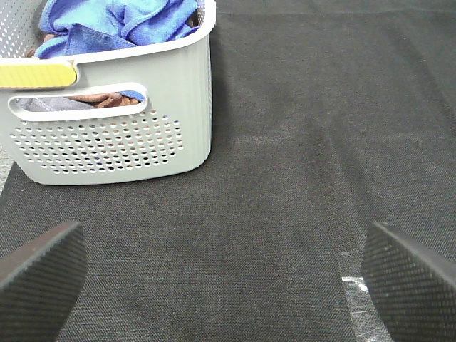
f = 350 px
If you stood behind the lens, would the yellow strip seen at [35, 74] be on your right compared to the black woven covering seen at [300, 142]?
No.
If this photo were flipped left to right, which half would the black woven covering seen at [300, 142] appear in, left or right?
Left.
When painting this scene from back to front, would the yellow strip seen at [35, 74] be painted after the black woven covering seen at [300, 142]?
Yes.
